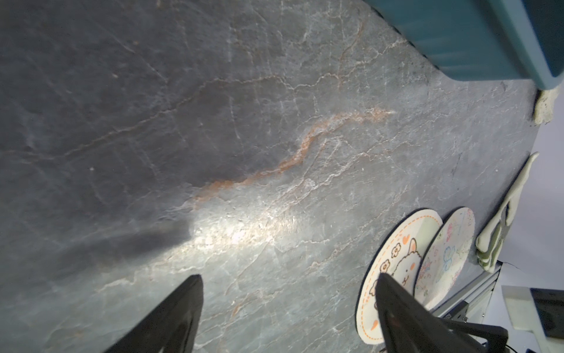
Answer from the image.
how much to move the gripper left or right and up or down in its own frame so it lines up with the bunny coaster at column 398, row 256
5.4 in right, 3.9 in down
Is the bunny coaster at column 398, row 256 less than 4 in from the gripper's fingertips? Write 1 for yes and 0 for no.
0
